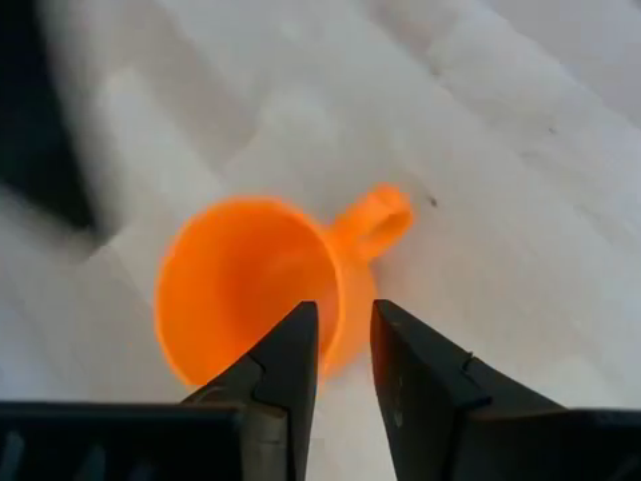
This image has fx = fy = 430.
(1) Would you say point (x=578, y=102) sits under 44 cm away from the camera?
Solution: Yes.
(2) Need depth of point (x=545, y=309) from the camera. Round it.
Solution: 22 cm.
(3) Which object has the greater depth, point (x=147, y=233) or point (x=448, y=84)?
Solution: Point (x=147, y=233).
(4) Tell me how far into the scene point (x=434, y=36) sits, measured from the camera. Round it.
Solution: 25 cm.
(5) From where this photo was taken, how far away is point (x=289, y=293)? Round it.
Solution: 26 cm.
